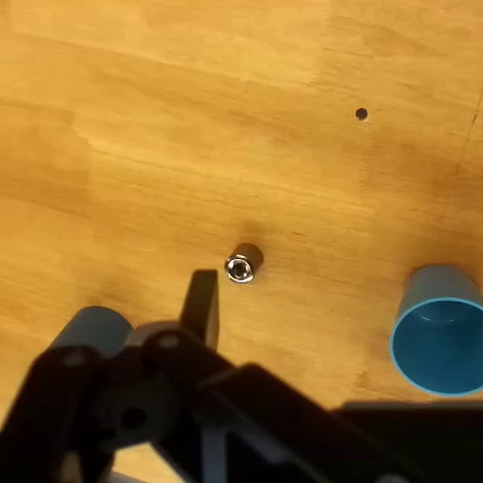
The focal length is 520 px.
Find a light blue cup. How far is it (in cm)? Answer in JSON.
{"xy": [450, 354], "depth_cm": 39.7}
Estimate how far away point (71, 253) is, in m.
0.50
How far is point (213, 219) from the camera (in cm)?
45.5
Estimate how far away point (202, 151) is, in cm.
43.6
